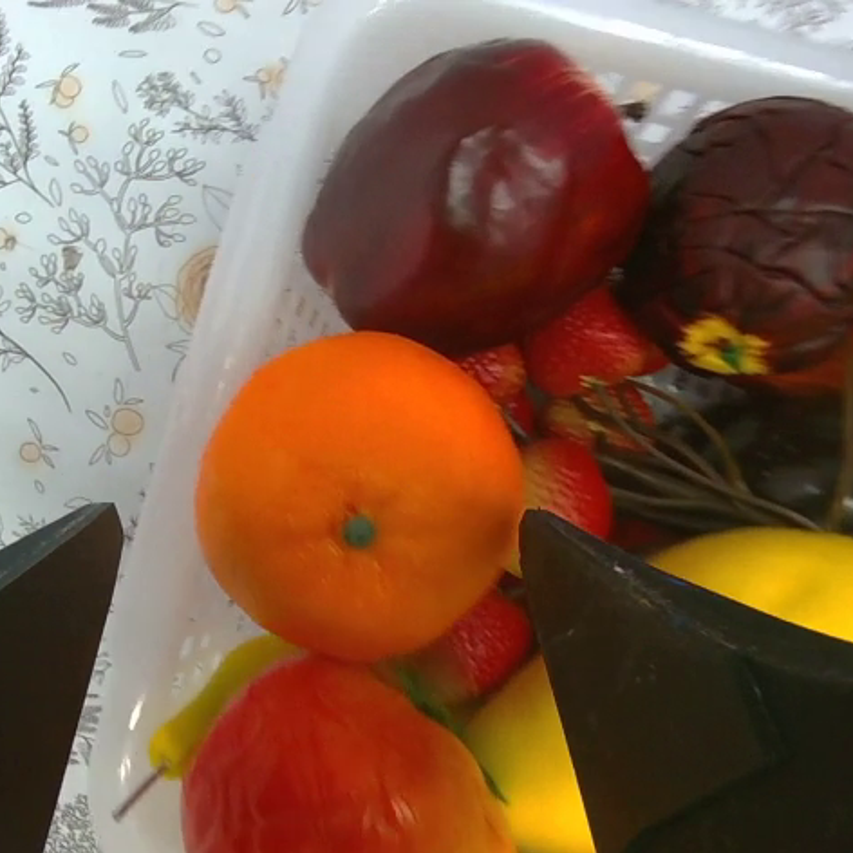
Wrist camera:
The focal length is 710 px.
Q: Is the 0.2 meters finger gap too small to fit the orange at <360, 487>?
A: no
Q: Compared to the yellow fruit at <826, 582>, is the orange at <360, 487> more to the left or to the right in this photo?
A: left
